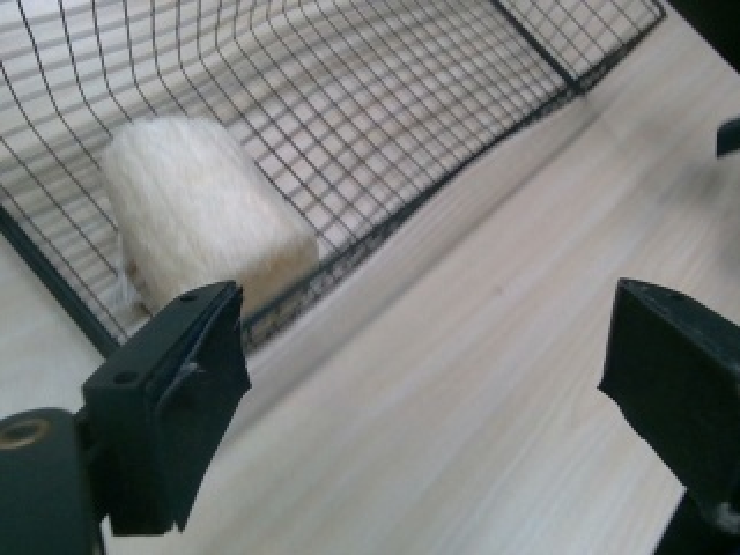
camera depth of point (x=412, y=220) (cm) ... 28.4
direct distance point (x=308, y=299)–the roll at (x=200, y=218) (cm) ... 8.3
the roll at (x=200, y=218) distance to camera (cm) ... 17.4
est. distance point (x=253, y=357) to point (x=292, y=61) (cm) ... 17.9
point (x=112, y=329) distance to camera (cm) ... 21.2
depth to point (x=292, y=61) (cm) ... 29.8
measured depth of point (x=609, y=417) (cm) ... 27.8
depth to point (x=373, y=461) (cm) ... 22.7
